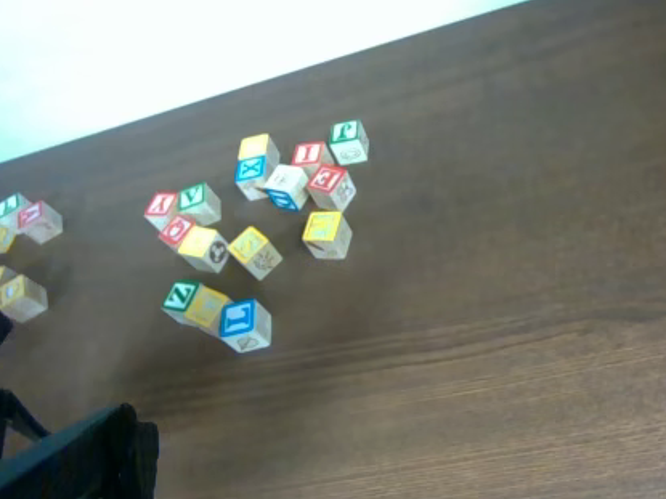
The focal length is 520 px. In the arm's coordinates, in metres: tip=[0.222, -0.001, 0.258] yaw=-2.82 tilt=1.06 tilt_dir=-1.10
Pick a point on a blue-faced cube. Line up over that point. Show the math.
Blue-faced cube: pixel (246, 326)
Spot straight below the gripper: below the image
Error right in the image ≈ -0.188 m
Error up in the image ≈ 0.160 m
Image right, in the arm's axes = (cos(yaw), sin(yaw)) = (cos(-2.82), sin(-2.82)) = (-0.949, -0.316)
Image up, in the arm's axes = (-sin(yaw), cos(yaw)) = (0.316, -0.949)
Move = error right · image right + error up · image up = -0.188 · (-0.949, -0.316) + 0.160 · (0.316, -0.949) = (0.229, -0.092) m
Goal = tip + move = (0.222, -0.001) + (0.229, -0.092) = (0.451, -0.093) m
Length of the move = √(0.229² + (-0.092)²) = 0.247 m
Lined up already (within 0.02 m)? 0.247 ≥ 0.02, so no
